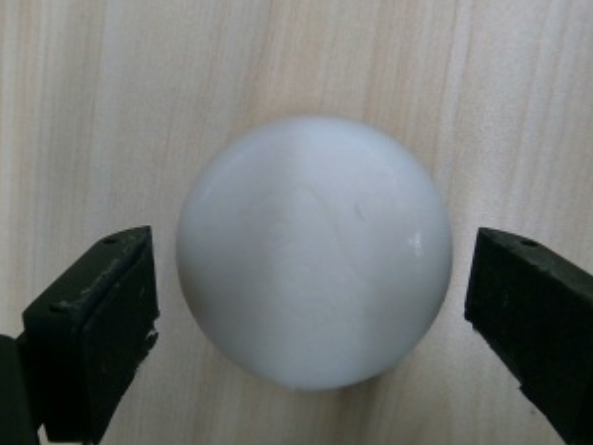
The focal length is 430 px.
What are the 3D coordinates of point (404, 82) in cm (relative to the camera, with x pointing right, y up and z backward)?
(3.1, 4.1, -12.8)

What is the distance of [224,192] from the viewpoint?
9.7 cm

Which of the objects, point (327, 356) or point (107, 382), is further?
point (327, 356)

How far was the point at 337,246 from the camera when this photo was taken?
96 millimetres

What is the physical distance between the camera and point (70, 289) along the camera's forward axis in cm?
6.8

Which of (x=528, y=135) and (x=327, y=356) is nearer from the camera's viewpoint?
(x=327, y=356)

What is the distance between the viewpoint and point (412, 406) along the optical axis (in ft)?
0.450

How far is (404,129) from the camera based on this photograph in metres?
0.129

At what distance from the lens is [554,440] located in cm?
13.7

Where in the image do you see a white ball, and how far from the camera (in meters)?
(313, 250), 0.096 meters

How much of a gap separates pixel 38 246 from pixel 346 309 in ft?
0.342

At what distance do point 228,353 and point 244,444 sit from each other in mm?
57

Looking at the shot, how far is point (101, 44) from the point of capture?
129mm

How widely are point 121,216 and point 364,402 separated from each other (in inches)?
3.85

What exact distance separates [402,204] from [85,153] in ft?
0.325

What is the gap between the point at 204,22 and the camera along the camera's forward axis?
5.03 inches

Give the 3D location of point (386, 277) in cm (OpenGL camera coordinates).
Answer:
(2.0, -1.2, -9.6)

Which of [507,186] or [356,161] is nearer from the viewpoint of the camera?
[356,161]
